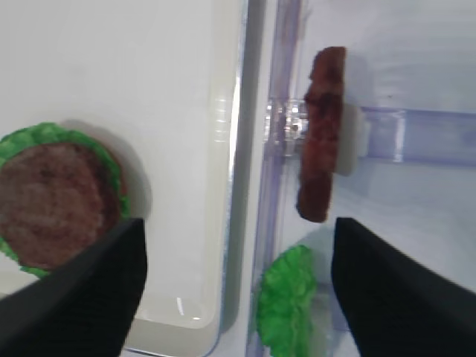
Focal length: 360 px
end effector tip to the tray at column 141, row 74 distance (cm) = 18.2
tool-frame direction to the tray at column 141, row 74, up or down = up
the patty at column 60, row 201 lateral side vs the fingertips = left
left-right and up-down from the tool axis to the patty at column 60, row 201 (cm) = left 12.3 / down 4.7
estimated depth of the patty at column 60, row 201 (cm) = 25.4
